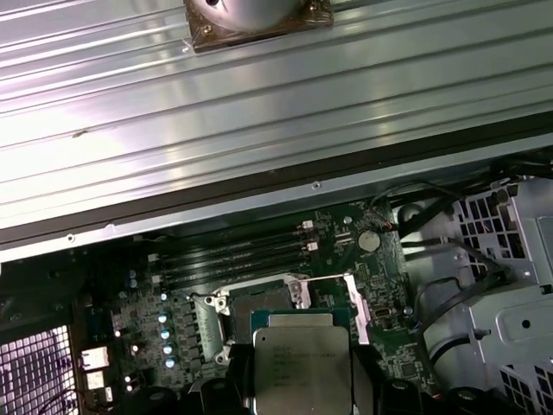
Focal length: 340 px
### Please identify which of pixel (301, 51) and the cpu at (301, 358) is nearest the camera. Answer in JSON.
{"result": "cpu at (301, 358)"}

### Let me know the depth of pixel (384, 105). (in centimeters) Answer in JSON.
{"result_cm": 36.9}

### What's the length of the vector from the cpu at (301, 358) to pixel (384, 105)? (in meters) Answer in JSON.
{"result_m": 0.303}

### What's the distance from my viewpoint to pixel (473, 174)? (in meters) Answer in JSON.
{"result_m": 0.311}

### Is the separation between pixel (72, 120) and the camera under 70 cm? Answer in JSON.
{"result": true}

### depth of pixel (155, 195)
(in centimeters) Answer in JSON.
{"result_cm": 18.7}

